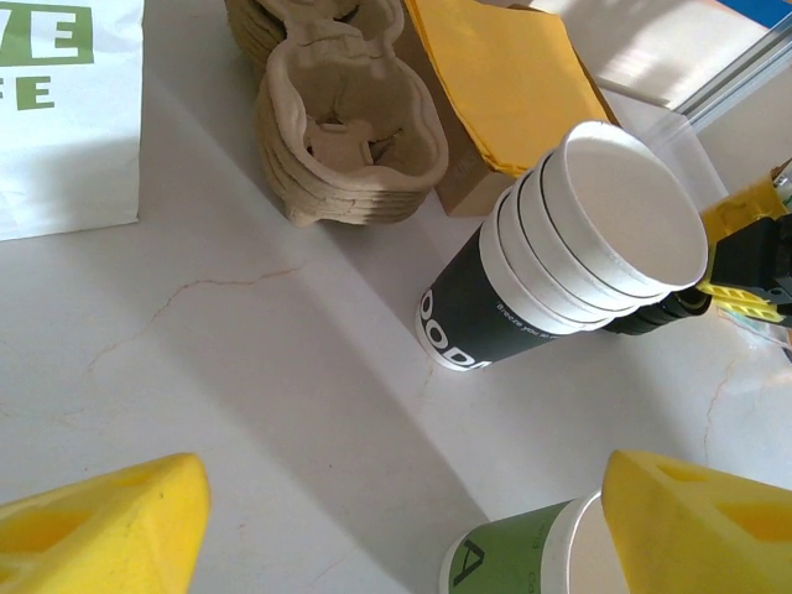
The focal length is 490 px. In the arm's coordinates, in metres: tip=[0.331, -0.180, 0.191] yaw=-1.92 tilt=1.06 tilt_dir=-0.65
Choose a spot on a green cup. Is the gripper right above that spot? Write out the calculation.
Green cup: pixel (557, 550)
Going straight down, the gripper lands at: (231, 541)
Error right in the picture ≈ 0.103 m
Error up in the picture ≈ -0.007 m
Picture right, in the arm's axes = (cos(yaw), sin(yaw)) = (cos(-1.92), sin(-1.92)) = (-0.342, -0.940)
Picture up, in the arm's axes = (-sin(yaw), cos(yaw)) = (0.940, -0.342)
Move = error right × picture right + error up × picture up = 0.103 × (-0.342, -0.940) + (-0.007) × (0.940, -0.342) = (-0.042, -0.094) m
Goal = tip + move = (0.331, -0.180) + (-0.042, -0.094) = (0.289, -0.274) m
Length of the move = √((-0.042)² + (-0.094)²) = 0.103 m
Lined up (within 0.02 m)? 0.103 ≥ 0.02, so no
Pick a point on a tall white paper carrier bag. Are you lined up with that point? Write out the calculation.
Tall white paper carrier bag: pixel (69, 52)
Going straight down, the gripper lands at: (231, 541)
Error right in the picture ≈ -0.100 m
Error up in the picture ≈ 0.139 m
Picture right, in the arm's axes = (cos(yaw), sin(yaw)) = (cos(-1.92), sin(-1.92)) = (-0.342, -0.940)
Picture up, in the arm's axes = (-sin(yaw), cos(yaw)) = (0.940, -0.342)
Move = error right × picture right + error up × picture up = -0.100 × (-0.342, -0.940) + 0.139 × (0.940, -0.342) = (0.165, 0.046) m
Goal = tip + move = (0.331, -0.180) + (0.165, 0.046) = (0.496, -0.134) m
Length of the move = √(0.165² + 0.046²) = 0.171 m
Lined up (within 0.02 m)? 0.171 ≥ 0.02, so no
